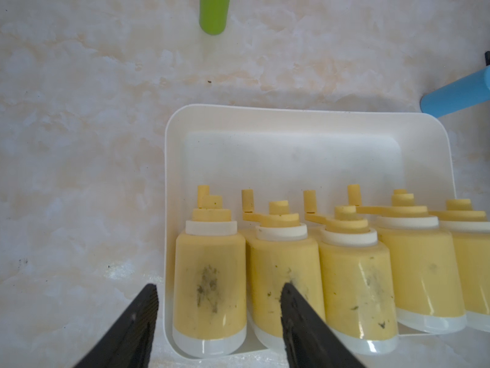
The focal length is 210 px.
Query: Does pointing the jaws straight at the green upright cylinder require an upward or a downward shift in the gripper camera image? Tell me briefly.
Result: Up, in its own frame.
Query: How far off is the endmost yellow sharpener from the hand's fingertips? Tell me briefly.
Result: roughly 2.2 centimeters
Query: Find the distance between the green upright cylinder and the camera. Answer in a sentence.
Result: The camera is 20.5 centimeters from the green upright cylinder.
